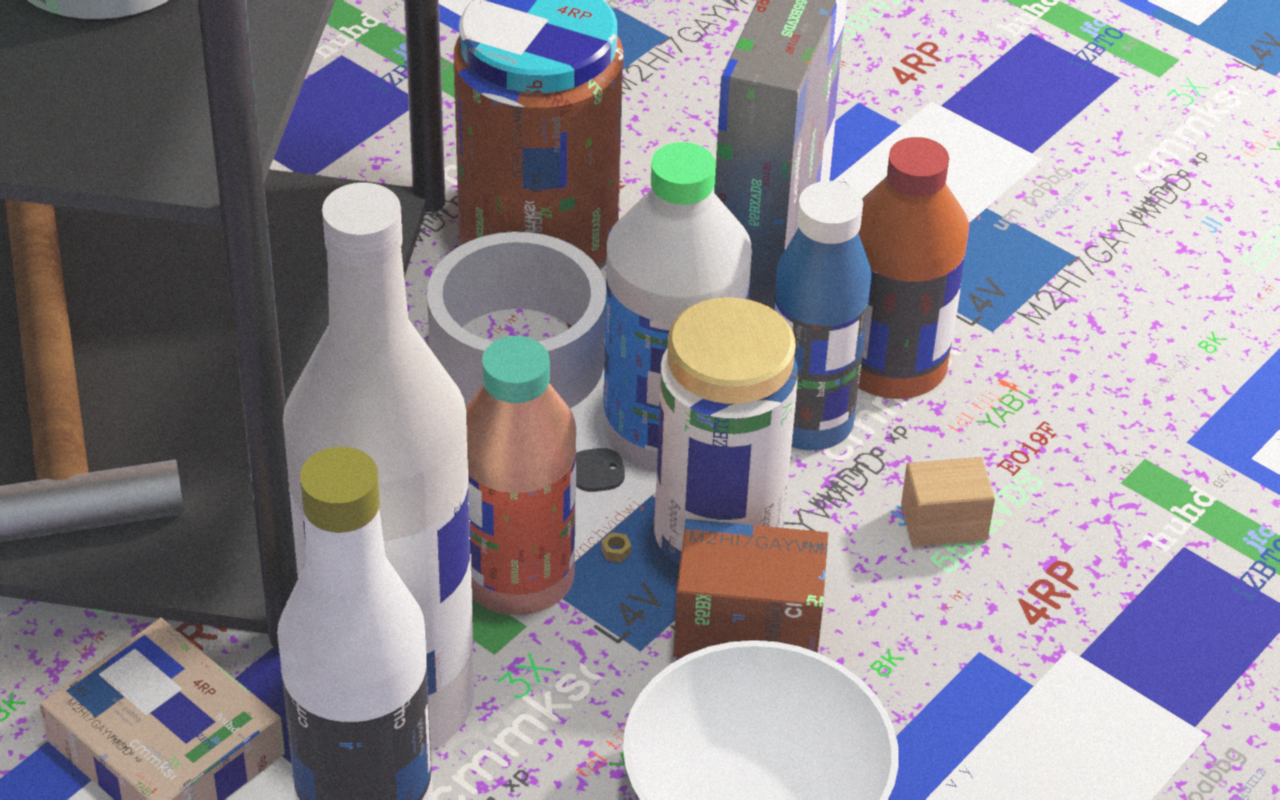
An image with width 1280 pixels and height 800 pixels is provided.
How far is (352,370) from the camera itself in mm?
1092

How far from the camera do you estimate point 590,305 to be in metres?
1.386

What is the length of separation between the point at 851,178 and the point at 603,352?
0.689ft

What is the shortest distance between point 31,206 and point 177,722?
0.357m

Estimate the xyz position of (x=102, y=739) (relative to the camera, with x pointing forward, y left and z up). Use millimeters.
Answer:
(1210, 239, -151)

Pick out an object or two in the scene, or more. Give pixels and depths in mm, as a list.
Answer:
- jar [539, 120]: 1379 mm

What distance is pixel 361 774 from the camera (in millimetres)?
1138

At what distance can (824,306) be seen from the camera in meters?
1.313

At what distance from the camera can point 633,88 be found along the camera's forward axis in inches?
62.42

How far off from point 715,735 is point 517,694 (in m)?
0.096

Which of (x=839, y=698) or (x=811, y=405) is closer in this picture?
(x=839, y=698)

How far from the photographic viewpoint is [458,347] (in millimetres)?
1370

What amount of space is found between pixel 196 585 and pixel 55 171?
0.261 m

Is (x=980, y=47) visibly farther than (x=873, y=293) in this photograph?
Yes

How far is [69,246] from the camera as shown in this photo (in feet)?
4.805

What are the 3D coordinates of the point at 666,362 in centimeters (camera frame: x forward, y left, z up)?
(125.8, -1.2, 1.7)

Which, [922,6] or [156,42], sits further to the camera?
[922,6]

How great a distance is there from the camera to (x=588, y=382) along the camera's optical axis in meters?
1.401
